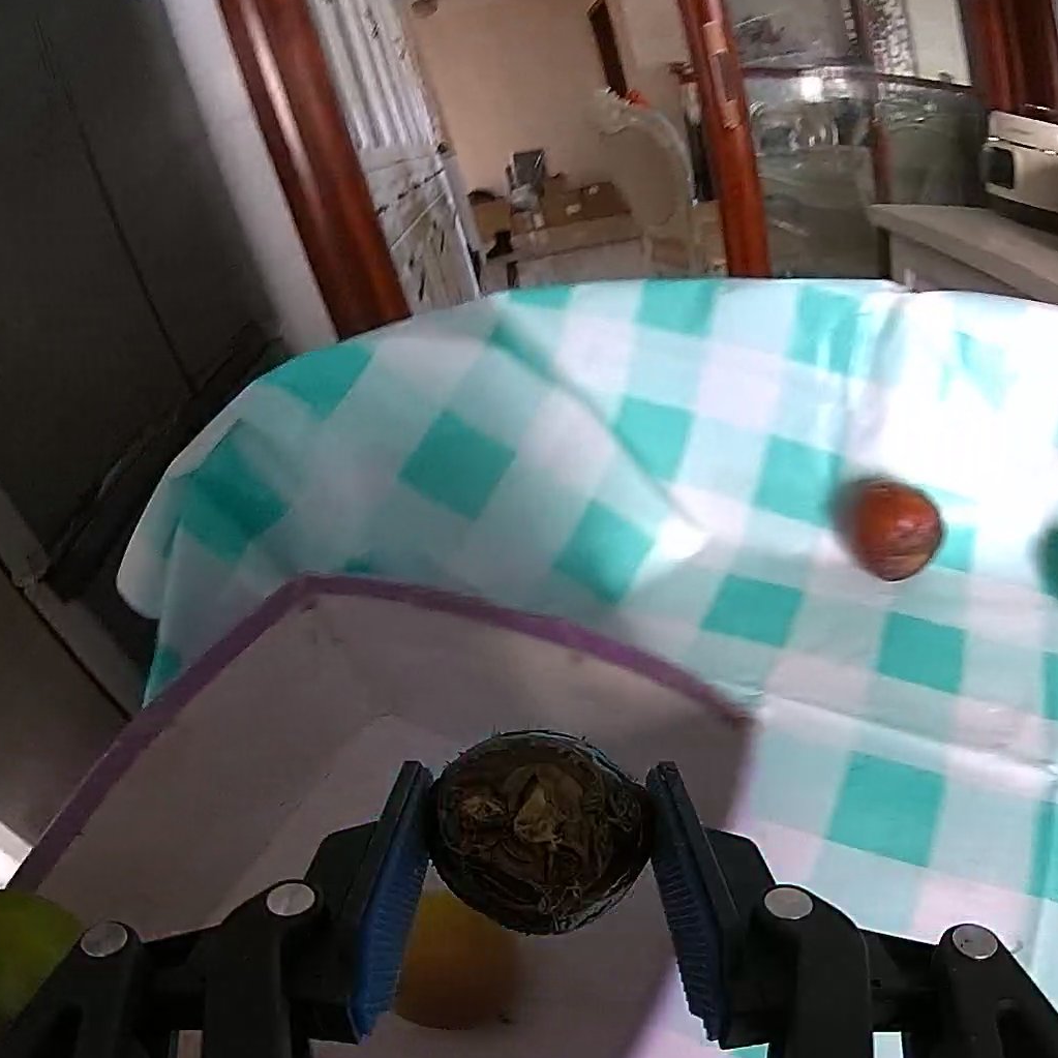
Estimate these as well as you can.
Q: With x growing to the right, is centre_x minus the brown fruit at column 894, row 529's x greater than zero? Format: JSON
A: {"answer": "no"}
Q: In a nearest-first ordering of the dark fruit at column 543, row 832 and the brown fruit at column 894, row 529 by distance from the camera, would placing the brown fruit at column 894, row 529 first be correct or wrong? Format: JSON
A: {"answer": "wrong"}
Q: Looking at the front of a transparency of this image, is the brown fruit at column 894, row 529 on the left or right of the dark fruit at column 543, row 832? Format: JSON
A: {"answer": "right"}
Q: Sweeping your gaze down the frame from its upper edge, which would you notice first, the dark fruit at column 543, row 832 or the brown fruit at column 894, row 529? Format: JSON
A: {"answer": "the brown fruit"}
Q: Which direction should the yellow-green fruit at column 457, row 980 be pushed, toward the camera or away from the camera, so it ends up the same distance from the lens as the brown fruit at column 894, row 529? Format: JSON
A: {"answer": "away from the camera"}
